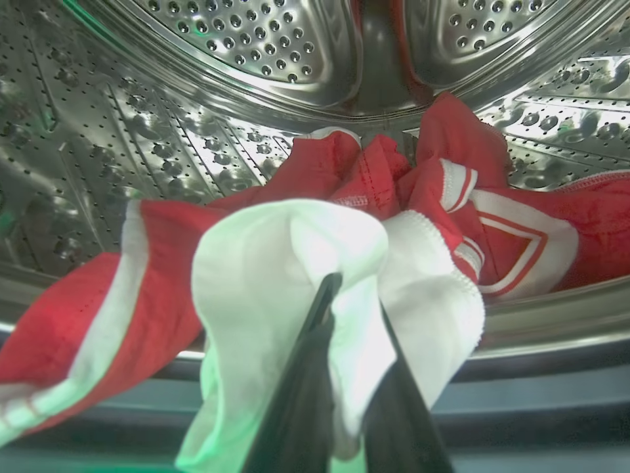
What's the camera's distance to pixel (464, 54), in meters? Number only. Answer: 0.293
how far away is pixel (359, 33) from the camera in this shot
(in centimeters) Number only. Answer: 29.4
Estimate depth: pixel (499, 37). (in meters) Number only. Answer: 0.278
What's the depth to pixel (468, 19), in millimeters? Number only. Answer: 278
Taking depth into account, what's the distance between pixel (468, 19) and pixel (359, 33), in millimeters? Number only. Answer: 99
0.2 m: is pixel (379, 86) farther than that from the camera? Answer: Yes.
